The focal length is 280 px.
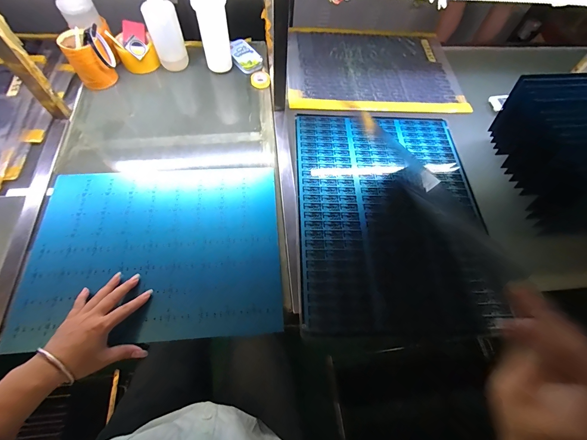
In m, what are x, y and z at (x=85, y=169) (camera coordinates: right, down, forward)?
(-0.430, -0.103, 0.589)

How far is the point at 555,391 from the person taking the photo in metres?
0.189

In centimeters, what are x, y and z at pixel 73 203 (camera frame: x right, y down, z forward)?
(-41.6, -3.0, 53.9)

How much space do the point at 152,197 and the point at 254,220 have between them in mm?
208

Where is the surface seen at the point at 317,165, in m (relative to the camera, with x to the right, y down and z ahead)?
(0.053, -0.122, 0.636)

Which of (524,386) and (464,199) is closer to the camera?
(524,386)

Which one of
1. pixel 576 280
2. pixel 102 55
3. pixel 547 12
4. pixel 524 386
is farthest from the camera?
pixel 547 12

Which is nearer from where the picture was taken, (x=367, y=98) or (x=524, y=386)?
(x=524, y=386)

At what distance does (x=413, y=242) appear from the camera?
0.556 metres

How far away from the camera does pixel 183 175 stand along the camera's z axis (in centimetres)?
59.4

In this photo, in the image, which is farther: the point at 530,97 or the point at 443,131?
the point at 443,131

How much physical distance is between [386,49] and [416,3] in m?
0.904

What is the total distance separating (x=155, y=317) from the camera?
466 millimetres

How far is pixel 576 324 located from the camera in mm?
582

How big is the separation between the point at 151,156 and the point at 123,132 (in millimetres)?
84

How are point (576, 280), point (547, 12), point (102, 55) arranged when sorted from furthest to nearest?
point (547, 12) > point (102, 55) > point (576, 280)

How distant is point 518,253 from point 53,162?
976 millimetres

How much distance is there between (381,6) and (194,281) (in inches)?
67.56

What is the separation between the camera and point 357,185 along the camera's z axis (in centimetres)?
61.8

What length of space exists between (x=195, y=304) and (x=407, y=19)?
1.745 meters

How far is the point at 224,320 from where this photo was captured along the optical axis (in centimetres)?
48.1

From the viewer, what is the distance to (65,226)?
0.519 m

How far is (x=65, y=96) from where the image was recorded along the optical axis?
654 mm
